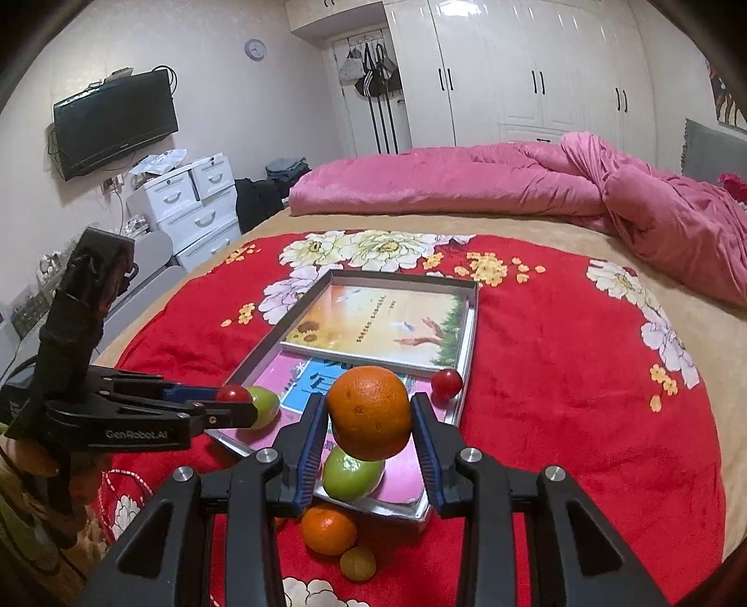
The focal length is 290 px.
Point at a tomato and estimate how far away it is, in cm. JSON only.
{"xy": [447, 382], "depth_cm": 24.9}
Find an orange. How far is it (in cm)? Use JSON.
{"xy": [367, 401], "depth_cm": 10.6}
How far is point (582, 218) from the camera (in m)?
0.546
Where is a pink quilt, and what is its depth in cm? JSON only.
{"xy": [538, 186], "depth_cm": 55.6}
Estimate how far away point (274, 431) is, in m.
0.255
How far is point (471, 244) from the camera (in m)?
0.473
